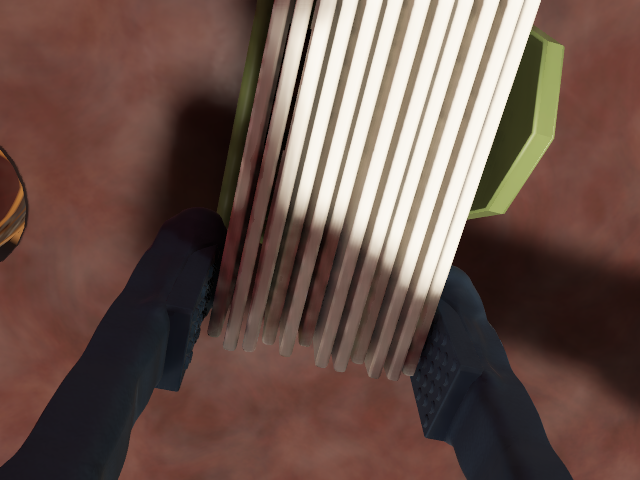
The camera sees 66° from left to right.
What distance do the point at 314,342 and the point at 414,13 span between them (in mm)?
77

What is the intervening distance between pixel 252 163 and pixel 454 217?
46 millimetres

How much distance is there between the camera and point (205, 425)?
1.009 feet

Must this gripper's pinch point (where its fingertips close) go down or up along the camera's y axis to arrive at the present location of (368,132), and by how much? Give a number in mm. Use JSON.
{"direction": "up", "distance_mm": 37}

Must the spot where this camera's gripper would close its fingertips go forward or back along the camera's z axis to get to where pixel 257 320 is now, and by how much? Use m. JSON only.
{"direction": "back", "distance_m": 0.025}

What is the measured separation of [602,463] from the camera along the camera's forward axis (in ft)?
1.085

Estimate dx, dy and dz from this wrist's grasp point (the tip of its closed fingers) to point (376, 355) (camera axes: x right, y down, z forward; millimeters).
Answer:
(14, 14, -20)

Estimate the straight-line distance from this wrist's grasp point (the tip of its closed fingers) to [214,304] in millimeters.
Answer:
32

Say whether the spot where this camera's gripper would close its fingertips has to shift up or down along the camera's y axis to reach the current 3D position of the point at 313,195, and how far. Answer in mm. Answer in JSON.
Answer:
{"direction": "up", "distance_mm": 23}

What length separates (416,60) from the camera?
0.100 meters

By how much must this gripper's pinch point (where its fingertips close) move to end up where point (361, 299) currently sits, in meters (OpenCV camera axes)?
(0.010, 0.001, -0.025)

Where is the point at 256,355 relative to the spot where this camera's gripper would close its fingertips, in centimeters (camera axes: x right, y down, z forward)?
(-3.7, 5.7, 16.0)

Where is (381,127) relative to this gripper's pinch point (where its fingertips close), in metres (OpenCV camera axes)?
(0.013, -0.036, -0.035)

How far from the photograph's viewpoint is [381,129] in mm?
100

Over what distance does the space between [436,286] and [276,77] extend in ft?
0.196

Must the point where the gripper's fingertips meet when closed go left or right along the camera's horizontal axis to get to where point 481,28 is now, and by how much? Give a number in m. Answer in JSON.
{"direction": "right", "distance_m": 0.032}

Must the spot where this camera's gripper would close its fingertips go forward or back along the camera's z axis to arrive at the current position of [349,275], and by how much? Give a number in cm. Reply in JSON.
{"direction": "back", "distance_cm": 2.6}

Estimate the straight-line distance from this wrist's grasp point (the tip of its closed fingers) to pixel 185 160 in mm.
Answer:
152

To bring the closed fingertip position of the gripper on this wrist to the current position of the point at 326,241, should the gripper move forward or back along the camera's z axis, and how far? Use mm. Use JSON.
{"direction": "back", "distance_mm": 24}

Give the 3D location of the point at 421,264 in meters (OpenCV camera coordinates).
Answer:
(0.023, 0.005, 0.110)
